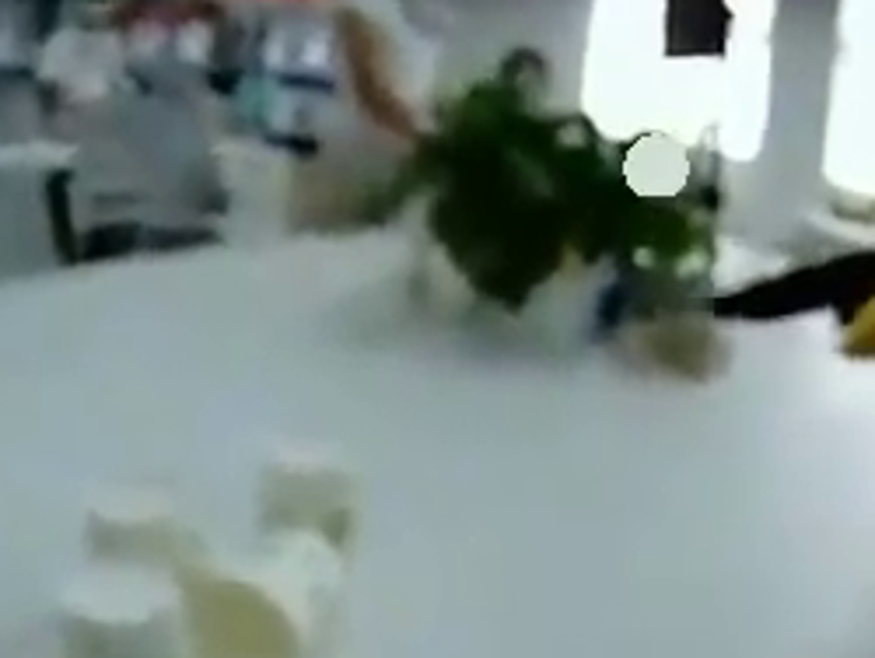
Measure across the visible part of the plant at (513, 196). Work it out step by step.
Physical span ~ 31.3 cm
Opposite edges: (416, 144), (644, 268)
Span in the image = sqrt((644 - 416)**2 + (268 - 144)**2) = 260 px
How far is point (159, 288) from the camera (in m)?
1.026
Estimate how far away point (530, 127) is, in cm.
80.8
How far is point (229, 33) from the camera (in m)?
4.824
